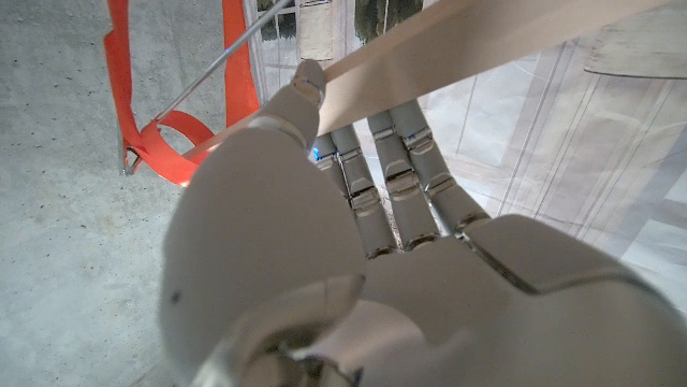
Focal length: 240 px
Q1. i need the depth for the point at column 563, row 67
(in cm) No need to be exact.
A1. around 34 cm

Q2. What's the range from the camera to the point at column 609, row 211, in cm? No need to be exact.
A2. around 36 cm

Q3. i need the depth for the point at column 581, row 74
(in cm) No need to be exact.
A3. around 33 cm

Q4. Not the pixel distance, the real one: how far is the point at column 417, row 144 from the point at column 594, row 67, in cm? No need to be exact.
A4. around 39 cm

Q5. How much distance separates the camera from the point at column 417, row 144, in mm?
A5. around 124 mm

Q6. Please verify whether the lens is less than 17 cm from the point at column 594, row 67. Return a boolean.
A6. false

